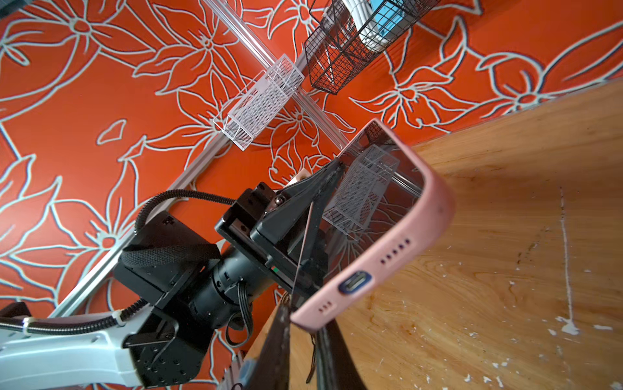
tool-frame up/down offset to the pink case seen at (310, 314): Up by 0.012 m.
